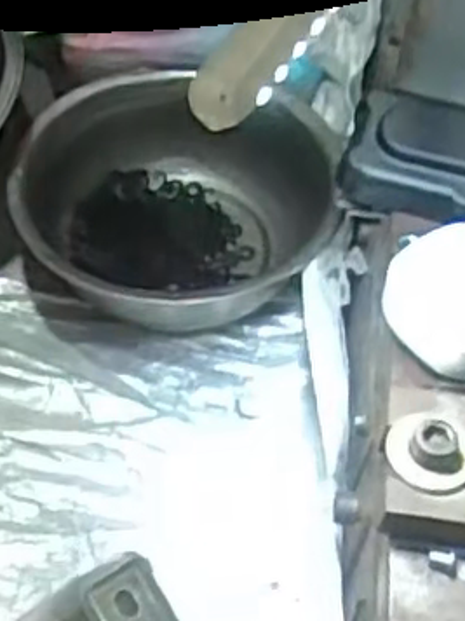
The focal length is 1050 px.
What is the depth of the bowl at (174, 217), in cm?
54.8
